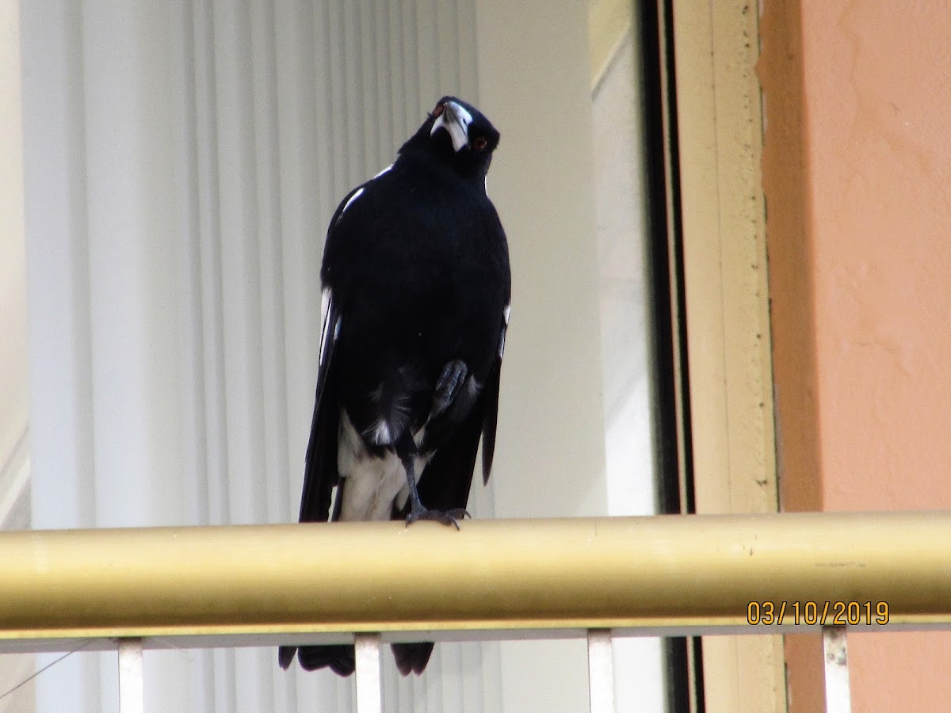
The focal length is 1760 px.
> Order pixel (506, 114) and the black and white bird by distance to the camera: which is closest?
Between pixel (506, 114) and the black and white bird, the lens is nearest to the black and white bird.
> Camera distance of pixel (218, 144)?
From the look of it, pixel (218, 144) is 4.0 ft from the camera.
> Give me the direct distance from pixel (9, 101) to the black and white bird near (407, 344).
The direct distance between pixel (9, 101) and the black and white bird near (407, 344) works out to 1.1 ft.
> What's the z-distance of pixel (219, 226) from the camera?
Pixel (219, 226) has a depth from the camera of 4.0 ft.
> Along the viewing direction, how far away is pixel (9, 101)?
The estimated depth of pixel (9, 101) from the camera is 3.8 ft.
